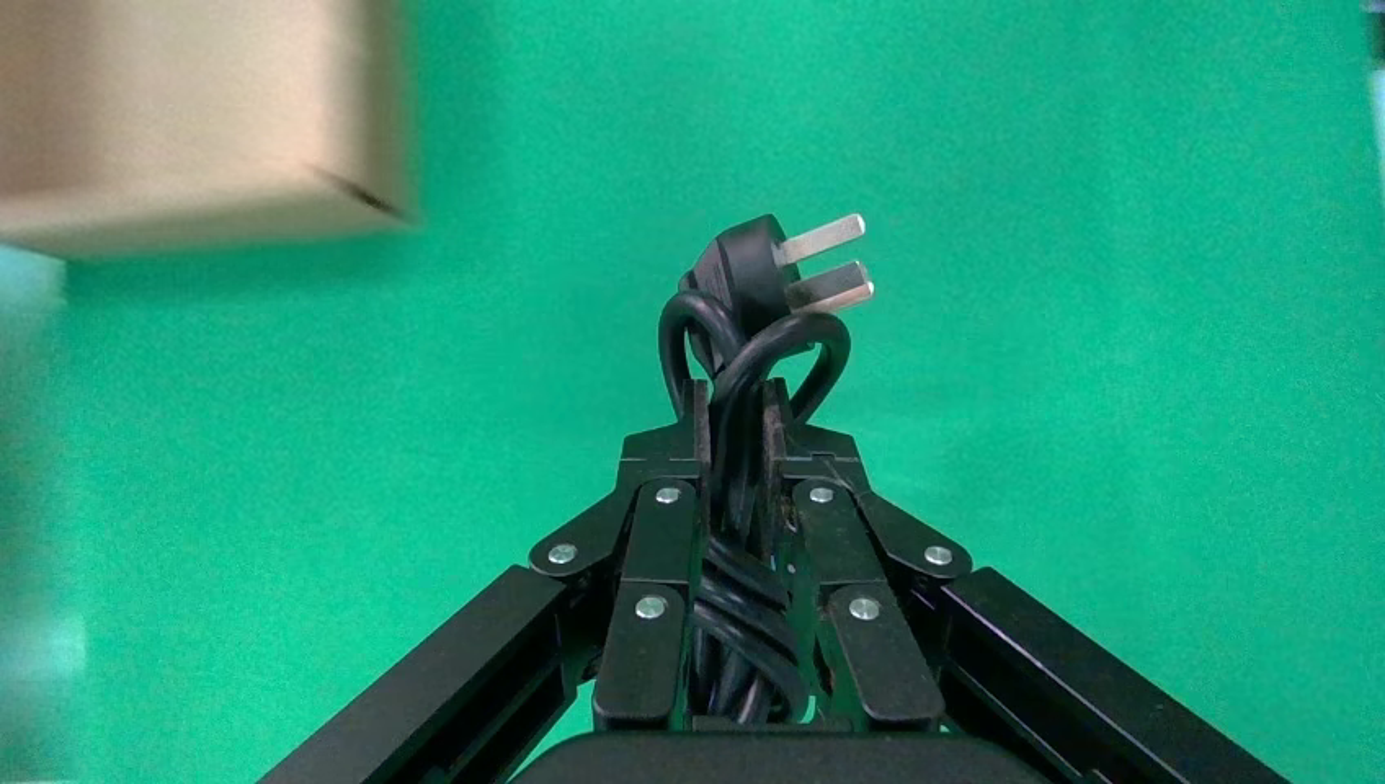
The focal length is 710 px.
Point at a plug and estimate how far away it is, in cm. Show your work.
Position in the image: (742, 270)
Opposite edges: (760, 218), (790, 313)
Size in the image = √((790 - 760)² + (313 - 218)²) = 100 px
Physical size ≈ 2.3 cm
Distance from the camera = focal length · physical size / size in the image = 710 · 2.3 / 100 = 16.3 cm
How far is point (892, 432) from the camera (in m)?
0.29
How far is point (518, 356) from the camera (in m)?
0.31
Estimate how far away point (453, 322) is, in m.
0.31
